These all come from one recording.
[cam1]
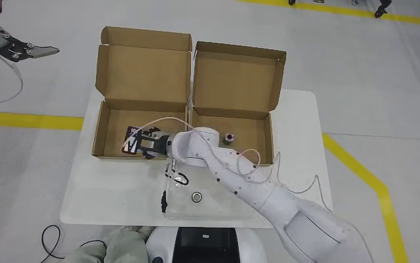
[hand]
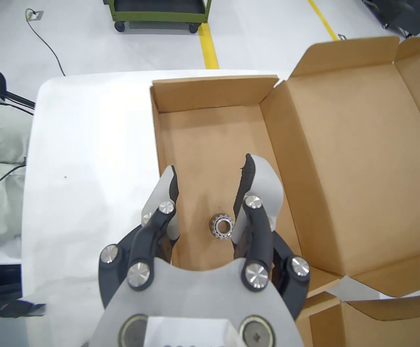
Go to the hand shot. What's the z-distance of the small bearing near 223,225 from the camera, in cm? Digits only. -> 24
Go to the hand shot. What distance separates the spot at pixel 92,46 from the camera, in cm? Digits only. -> 102
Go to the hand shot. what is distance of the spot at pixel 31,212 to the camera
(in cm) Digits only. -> 22
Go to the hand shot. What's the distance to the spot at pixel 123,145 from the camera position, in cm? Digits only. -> 26
